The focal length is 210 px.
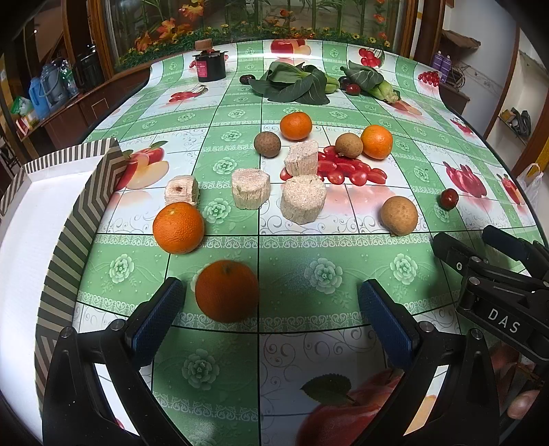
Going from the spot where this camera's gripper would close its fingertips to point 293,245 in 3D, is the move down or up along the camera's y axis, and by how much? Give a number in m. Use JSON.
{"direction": "up", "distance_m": 0.022}

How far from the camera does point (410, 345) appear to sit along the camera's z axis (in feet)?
0.178

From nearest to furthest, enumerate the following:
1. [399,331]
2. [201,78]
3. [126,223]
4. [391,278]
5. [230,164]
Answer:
1. [399,331]
2. [391,278]
3. [126,223]
4. [230,164]
5. [201,78]

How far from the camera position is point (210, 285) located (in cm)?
9.3

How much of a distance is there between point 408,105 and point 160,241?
0.454 m

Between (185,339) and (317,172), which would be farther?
(317,172)

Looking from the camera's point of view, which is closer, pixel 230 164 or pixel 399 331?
pixel 399 331

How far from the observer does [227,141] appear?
0.635ft

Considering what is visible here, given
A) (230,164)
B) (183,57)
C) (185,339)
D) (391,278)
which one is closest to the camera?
(185,339)

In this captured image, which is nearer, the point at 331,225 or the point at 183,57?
the point at 331,225

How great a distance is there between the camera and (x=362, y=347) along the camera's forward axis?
0.092 metres

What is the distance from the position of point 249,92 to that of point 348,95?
0.525ft

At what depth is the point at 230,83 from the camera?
31.1 centimetres

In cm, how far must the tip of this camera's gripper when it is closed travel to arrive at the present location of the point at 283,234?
3.0

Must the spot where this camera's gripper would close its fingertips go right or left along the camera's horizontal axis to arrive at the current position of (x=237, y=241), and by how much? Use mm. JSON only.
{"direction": "left", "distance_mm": 22}

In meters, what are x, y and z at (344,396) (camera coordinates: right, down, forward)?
(0.037, 0.087, 0.076)

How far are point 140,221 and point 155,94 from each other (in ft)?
1.106

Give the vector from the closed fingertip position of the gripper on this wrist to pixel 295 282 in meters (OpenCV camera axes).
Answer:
(0.014, -0.002, -0.014)

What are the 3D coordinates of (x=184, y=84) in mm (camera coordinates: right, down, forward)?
(-176, -280, 329)

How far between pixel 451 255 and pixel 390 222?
5.1 cm

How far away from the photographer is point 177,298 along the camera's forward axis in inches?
3.92

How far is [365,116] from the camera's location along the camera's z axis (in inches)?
9.38

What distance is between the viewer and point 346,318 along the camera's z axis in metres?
0.103

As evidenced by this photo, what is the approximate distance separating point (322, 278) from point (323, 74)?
28.6cm

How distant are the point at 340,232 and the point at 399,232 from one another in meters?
0.042

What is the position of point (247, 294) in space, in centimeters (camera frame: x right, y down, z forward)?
(-1.2, 3.3, 9.6)

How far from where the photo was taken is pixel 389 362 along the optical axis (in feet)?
0.278
